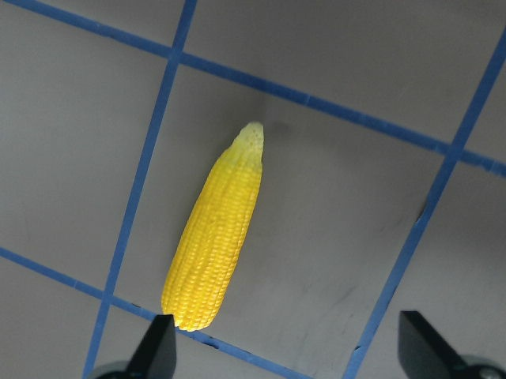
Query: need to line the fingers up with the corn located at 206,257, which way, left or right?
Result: The answer is left.
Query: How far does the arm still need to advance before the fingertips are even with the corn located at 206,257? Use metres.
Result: It's 0.126 metres.
